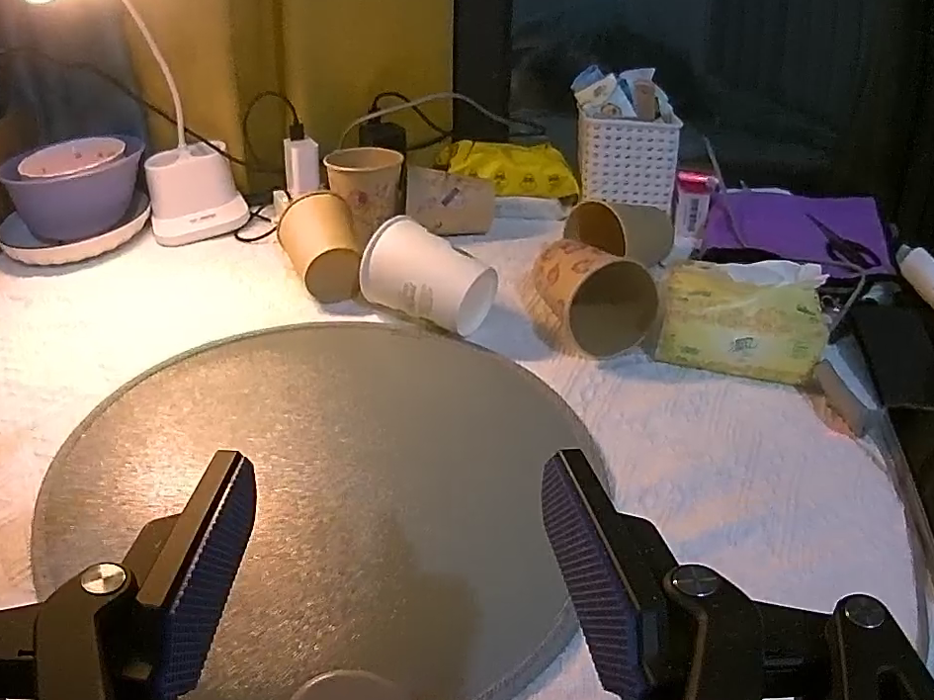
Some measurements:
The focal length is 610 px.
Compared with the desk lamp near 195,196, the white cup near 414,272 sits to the right in the photo.
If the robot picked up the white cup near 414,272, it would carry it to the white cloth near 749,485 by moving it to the right in the frame.
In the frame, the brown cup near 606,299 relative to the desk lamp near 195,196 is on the right.
